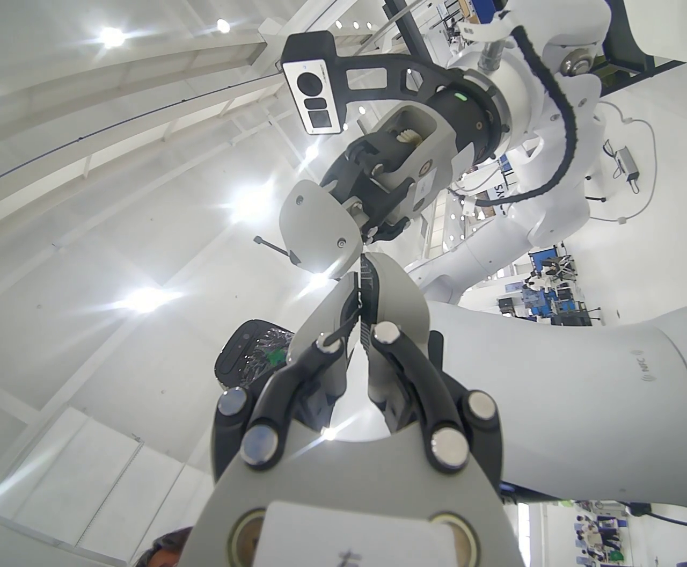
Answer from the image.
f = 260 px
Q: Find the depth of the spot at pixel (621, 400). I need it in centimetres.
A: about 25 centimetres
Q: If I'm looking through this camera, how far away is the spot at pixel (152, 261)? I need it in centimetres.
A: about 373 centimetres
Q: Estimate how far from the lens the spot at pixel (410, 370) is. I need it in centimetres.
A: about 8 centimetres
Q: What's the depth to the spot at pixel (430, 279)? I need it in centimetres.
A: about 54 centimetres
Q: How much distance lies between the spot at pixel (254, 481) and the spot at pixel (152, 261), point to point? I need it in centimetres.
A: about 480 centimetres
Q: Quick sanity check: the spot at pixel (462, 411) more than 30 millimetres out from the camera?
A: yes
